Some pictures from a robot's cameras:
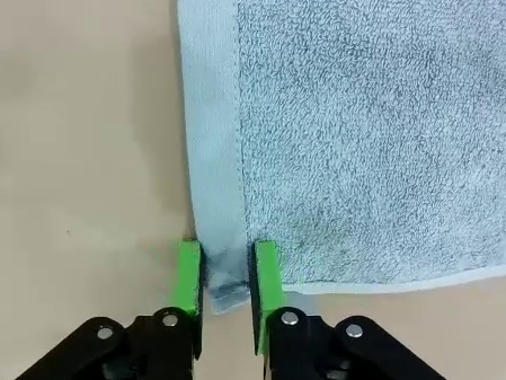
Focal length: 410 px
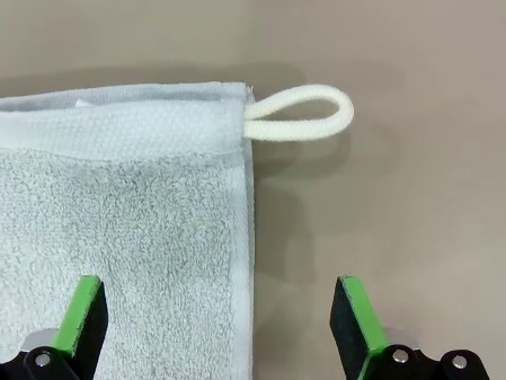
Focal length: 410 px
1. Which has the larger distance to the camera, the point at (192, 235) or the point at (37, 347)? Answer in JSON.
{"result": "point at (192, 235)"}
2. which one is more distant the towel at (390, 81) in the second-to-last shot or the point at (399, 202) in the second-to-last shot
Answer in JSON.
{"result": "point at (399, 202) in the second-to-last shot"}
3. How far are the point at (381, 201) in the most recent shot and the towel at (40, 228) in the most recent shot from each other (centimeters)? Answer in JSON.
{"result_cm": 14}
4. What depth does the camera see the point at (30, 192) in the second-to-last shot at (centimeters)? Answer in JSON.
{"result_cm": 14}
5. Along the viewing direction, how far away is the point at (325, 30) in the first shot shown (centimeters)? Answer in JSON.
{"result_cm": 12}
